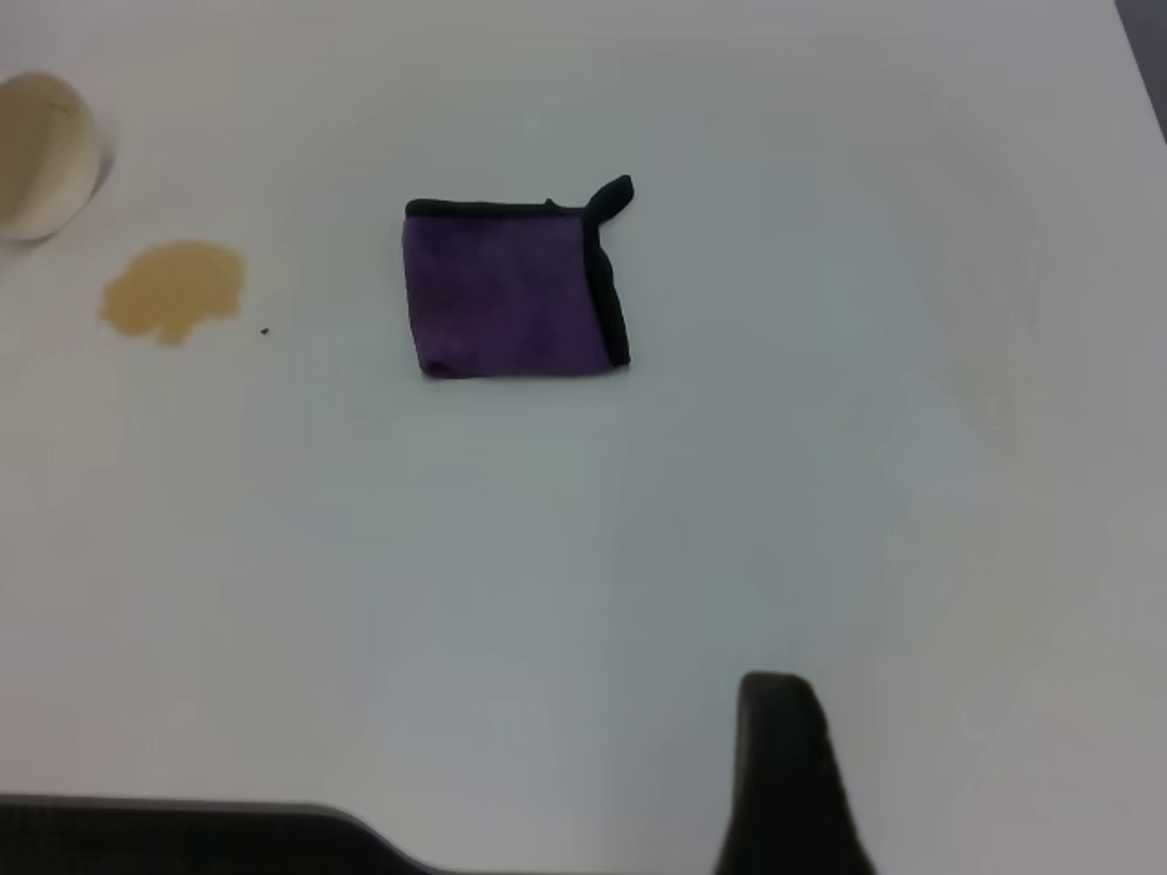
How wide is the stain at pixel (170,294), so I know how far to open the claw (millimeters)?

about 75 mm

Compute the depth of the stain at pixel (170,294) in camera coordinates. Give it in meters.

about 0.605 m

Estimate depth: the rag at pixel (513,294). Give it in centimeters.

about 59.6 cm

